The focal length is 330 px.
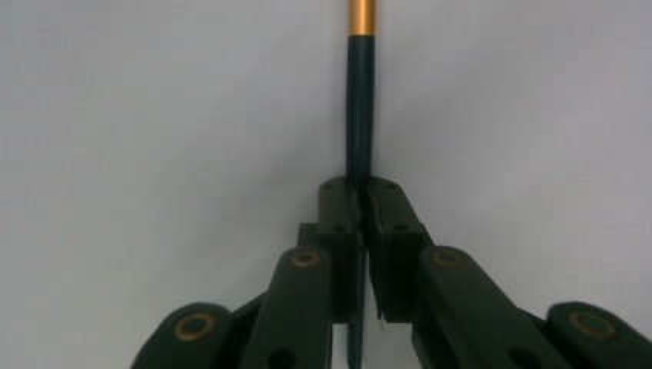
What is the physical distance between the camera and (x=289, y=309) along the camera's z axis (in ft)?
0.17

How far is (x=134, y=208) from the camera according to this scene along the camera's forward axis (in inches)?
3.98

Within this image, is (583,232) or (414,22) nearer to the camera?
(414,22)

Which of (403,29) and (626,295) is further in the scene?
(626,295)

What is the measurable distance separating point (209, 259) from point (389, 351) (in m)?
0.07

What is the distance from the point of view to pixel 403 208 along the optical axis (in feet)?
0.25

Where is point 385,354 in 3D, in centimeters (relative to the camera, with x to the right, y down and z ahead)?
(2.1, 6.1, 12.0)

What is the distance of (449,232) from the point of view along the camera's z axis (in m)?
0.11

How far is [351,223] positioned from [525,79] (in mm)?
75

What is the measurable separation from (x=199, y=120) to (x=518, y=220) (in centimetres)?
10.8

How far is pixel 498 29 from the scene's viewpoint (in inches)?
3.85

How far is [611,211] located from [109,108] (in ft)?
0.54

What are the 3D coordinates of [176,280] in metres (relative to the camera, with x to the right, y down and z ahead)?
(-0.049, 0.031, 0.108)

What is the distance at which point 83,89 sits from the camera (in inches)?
3.64

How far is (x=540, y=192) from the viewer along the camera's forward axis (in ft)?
0.36

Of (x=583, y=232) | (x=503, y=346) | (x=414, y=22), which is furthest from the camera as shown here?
(x=583, y=232)

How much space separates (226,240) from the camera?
10.6 cm

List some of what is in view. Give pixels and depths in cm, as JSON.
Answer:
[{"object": "thin dark stick", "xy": [360, 93], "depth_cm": 9.0}]
